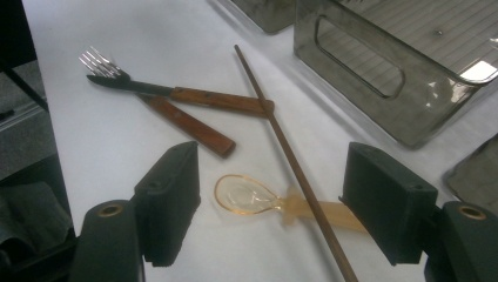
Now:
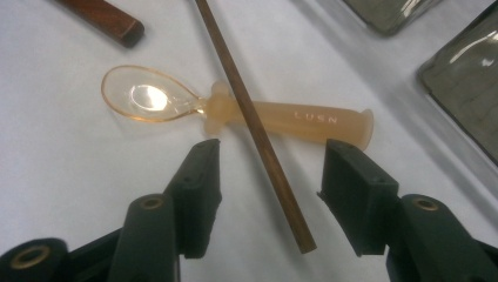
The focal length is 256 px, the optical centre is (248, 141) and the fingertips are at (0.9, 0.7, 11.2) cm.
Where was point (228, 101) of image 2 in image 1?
[300, 201]
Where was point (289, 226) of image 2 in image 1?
out of view
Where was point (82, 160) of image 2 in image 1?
[194, 241]
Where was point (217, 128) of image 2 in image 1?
[292, 220]
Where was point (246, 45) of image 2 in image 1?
[308, 157]
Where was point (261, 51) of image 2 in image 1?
[319, 161]
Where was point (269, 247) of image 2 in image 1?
out of view
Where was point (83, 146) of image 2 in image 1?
[196, 230]
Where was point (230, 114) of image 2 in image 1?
[301, 210]
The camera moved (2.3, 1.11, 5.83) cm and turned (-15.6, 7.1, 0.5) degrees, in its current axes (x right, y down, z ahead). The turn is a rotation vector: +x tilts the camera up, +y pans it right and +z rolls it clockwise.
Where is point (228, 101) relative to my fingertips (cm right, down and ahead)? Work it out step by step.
Match in image 1: (300, 201)
Lens distortion: small
Corrected for the turn = (300, 201) rotated by (15.6, -7.1, -0.5) degrees = (267, 129)
Disparity in x = 267 - 228 = 39 px
Pixels from centre = 267 - 248 = 19 px
Depth = (focal length · move right - pixels from centre · move ahead) / disparity = (256 · 2.3 - 19 · 5.83) / 39 = (588.8 - 110.77) / 39 = 478.03 / 39 = 12.3 cm
Right of the camera = (x - centre x) · depth / focal length = (228 - 248) · 12.3 / 256 = -1.0 cm
Down from the camera = (y - centre y) · depth / focal length = (101 - 141) · 12.3 / 256 = -1.9 cm
From the fingertips = (right, down, depth) - fingertips = (-1.0, -1.9, 12.3) - (0.9, 0.7, 11.2) = (-1.9, -2.6, 1.1) cm
Between the fingers? no
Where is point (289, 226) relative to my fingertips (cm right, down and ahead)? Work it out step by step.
Match in image 1: out of view, so can't triangulate
Depth by eye ≈ 12.2 cm
Right of the camera = (x - centre x) · depth / focal length = (289 - 248) · 12.2 / 256 = 2.0 cm
Down from the camera = (y - centre y) · depth / focal length = (226 - 141) · 12.2 / 256 = 4.1 cm
From the fingertips = (right, down, depth) - fingertips = (2.0, 4.1, 12.2) - (0.9, 0.7, 11.2) = (1.1, 3.4, 1.0) cm
Between the fingers? no
